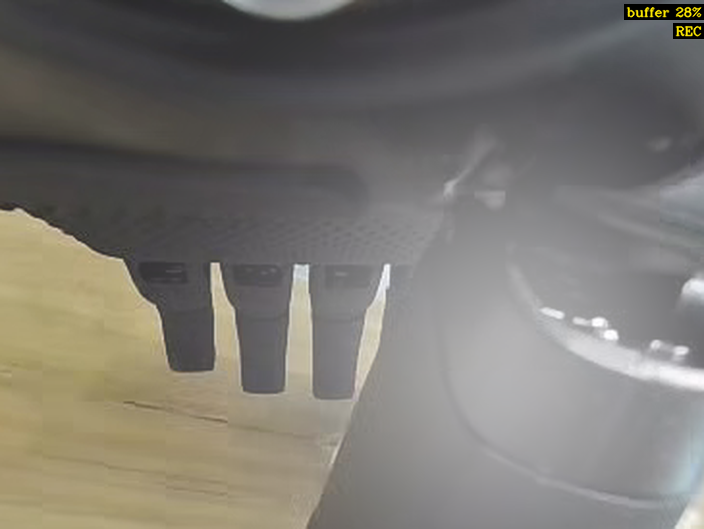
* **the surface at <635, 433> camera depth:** 4.9cm
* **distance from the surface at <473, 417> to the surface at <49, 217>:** 5.4cm
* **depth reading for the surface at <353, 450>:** 6.7cm
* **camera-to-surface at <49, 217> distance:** 7.0cm
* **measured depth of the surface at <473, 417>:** 5.4cm
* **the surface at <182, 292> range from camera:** 13.1cm
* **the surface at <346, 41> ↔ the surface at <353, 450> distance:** 4.3cm
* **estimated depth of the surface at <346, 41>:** 4.8cm
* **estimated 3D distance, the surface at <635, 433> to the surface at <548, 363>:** 0.9cm
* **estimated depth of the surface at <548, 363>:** 5.0cm
